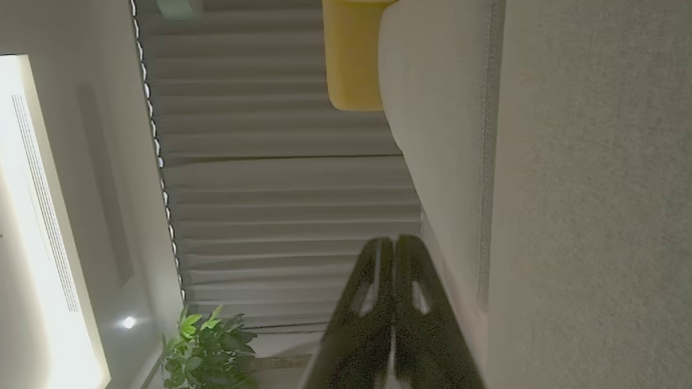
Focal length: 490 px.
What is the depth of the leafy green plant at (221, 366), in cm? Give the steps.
Actual span ≈ 62.5 cm
Endpoints: (163, 370), (253, 365)
Span in pixels = √((253 − 163)² + (370 − 365)²) = 90 px
Distance from the camera = focal length × actual span / span in pixels = 490 × 62.5 / 90 = 340.3 cm
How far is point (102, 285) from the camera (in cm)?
354.2
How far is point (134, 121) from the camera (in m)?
3.785
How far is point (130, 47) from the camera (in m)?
3.605
